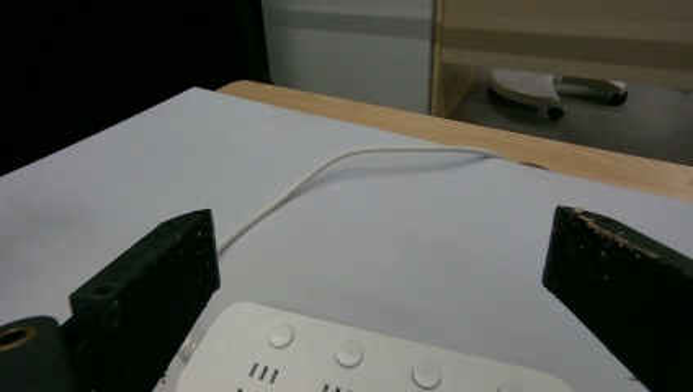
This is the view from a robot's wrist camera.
1. Looking at this photo, is the spot at (494, 113) farther from the camera than the spot at (26, 257)? True or false?
True
2. The spot at (558, 41) and the spot at (337, 95): how much farther off is the second one (metres)?
0.47 metres
3. What's the depth to the spot at (177, 322) (metres)?
0.08 metres
4. what is distance of the spot at (371, 363) to the camera
Use metres.
0.19 metres
5. Camera distance of the spot at (512, 128) (metres)?
1.56 metres
6. What's the distance between the spot at (177, 322) and the spot at (558, 41) (metres)?
1.47 metres
